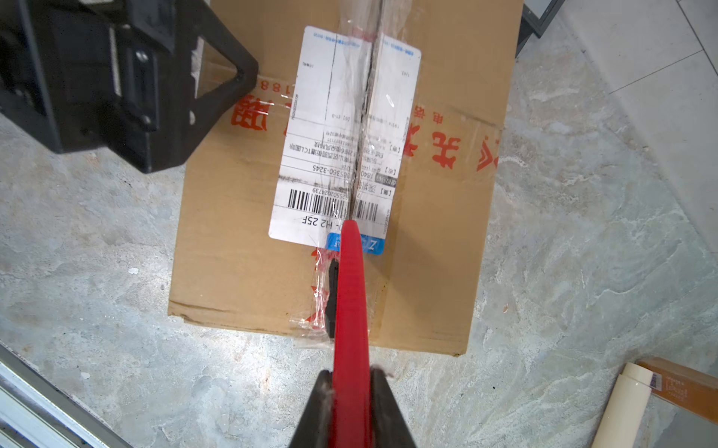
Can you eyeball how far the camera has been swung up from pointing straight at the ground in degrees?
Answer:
~12 degrees.
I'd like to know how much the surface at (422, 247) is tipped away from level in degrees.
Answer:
~2 degrees.
